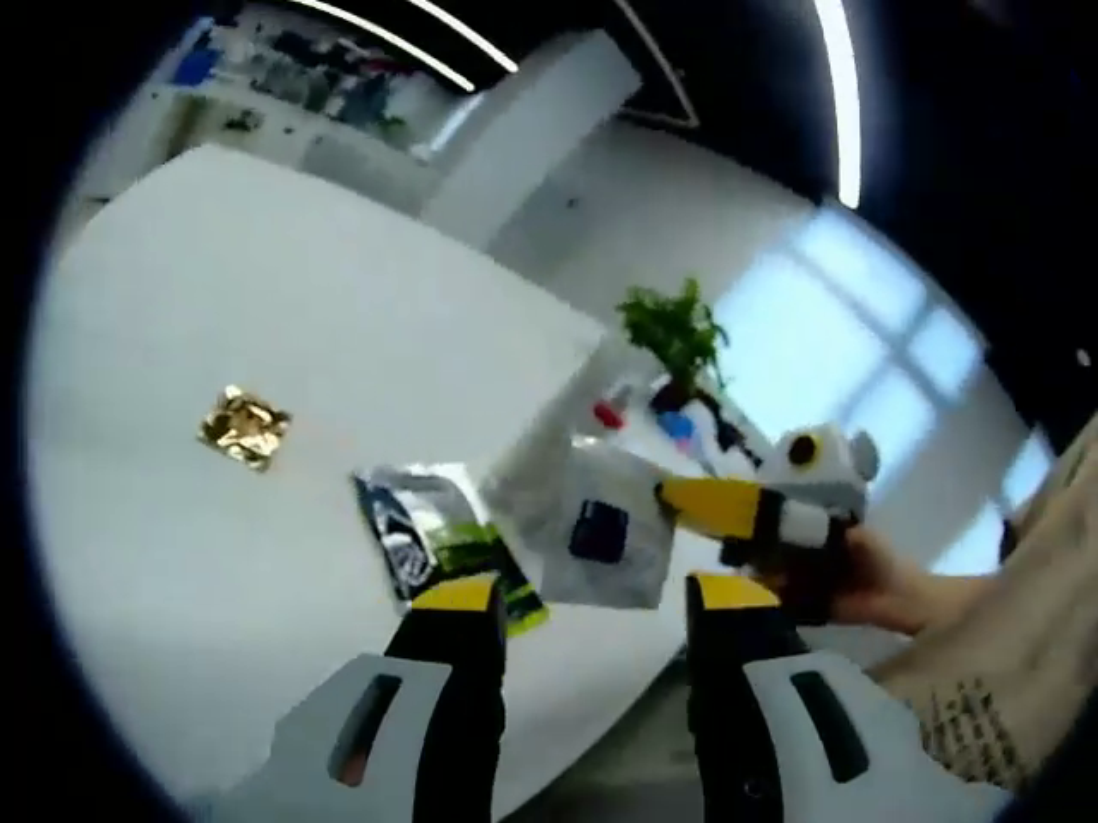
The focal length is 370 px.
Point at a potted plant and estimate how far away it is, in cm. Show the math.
Location: (676, 326)
Edges: (663, 296), (697, 395)
Span in the image = √((697 − 663)² + (395 − 296)²) = 105 px
Actual span ≈ 31.8 cm
Distance = focal length × actual span ÷ span in the image = 370 × 31.8 ÷ 105 = 112.1 cm
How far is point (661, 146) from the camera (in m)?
2.472
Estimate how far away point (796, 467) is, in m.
0.222
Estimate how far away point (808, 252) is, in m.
1.950
